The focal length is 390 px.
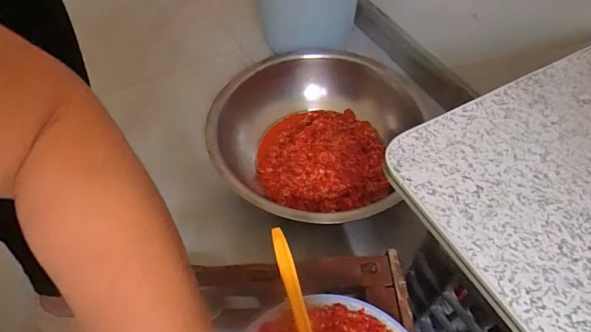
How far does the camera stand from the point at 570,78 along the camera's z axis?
1.489 ft

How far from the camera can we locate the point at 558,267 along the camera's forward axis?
1.045ft

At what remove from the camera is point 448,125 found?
0.41 m

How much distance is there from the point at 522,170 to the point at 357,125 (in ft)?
1.35

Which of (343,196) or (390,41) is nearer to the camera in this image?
(343,196)

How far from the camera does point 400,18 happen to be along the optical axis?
931mm

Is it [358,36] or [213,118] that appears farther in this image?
[358,36]

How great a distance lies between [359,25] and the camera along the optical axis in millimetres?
993

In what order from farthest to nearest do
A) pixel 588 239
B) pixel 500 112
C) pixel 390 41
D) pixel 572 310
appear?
1. pixel 390 41
2. pixel 500 112
3. pixel 588 239
4. pixel 572 310

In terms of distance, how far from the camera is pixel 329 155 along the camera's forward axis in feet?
2.18

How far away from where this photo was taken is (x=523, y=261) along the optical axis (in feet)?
1.05

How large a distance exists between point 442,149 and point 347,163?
289 millimetres

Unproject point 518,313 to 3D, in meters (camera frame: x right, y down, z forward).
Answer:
(0.168, 0.111, 0.297)

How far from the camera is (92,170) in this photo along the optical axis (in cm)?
21.8

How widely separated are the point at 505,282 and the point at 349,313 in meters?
0.14

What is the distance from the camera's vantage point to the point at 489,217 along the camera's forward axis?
0.35m

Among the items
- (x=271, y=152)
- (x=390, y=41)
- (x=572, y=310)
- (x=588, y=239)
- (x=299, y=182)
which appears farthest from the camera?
(x=390, y=41)

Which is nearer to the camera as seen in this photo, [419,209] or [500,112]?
[419,209]

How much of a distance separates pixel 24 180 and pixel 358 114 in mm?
688

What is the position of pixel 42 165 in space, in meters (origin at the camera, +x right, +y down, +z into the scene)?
(-0.136, 0.000, 0.212)

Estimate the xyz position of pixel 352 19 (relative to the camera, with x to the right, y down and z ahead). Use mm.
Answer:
(145, -369, 995)

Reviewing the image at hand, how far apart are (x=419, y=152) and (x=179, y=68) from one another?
0.73m

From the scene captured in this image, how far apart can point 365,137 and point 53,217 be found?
596mm
